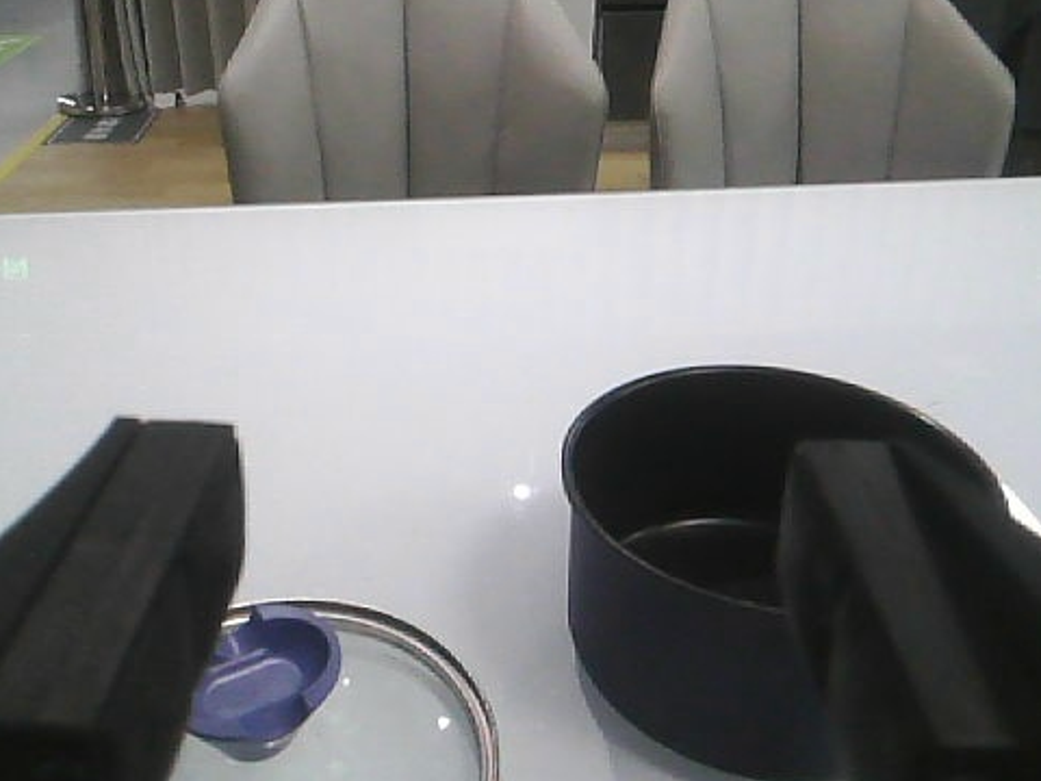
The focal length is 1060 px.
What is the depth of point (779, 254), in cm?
85.5
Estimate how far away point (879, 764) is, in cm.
8.5
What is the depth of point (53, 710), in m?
0.07
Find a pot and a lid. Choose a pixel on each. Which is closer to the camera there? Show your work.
Pot: pixel (677, 456), depth ≈ 51.4 cm
Lid: pixel (397, 743), depth ≈ 40.6 cm
Comparison: 40.6 < 51.4
Answer: lid
